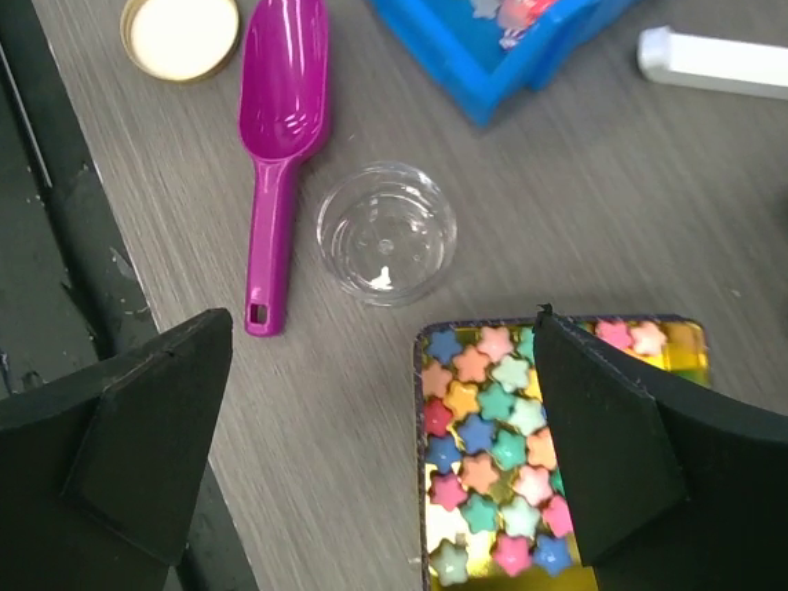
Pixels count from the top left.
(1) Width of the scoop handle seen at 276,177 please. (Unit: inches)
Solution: The scoop handle seen at 276,177: about 1.0 inches.
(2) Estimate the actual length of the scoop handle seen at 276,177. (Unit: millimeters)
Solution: 110 millimeters end to end.
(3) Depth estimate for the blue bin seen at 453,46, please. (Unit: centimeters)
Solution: Maybe 33.6 centimeters.
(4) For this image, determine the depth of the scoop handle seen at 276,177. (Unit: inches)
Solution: Close to 13.3 inches.
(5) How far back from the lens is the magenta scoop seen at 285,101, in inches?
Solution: Maybe 14.4 inches.
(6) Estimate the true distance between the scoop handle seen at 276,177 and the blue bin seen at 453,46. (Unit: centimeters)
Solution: Around 13.8 centimeters, point to point.
